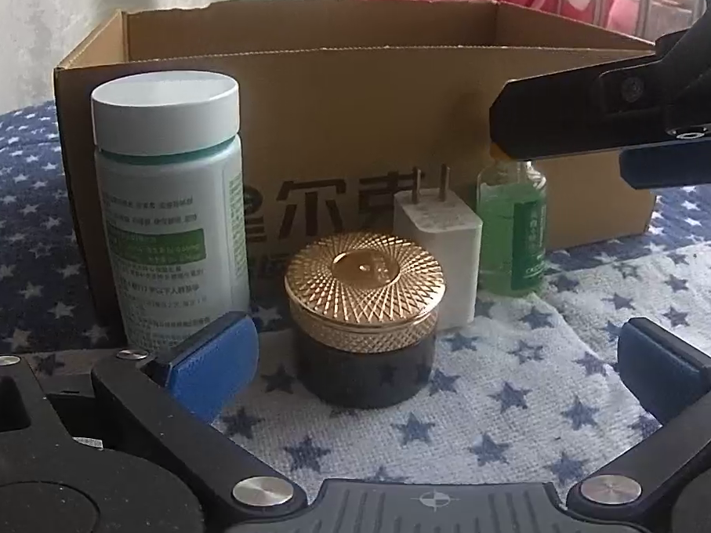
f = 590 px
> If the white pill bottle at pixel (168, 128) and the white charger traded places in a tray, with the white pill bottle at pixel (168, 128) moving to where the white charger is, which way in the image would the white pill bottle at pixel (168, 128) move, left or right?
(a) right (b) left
a
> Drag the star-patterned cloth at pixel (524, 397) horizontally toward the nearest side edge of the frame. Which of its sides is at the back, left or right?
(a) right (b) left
b
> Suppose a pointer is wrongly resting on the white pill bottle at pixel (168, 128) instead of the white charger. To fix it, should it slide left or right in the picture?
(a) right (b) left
a
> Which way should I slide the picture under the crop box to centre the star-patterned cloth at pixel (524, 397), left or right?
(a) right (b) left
b
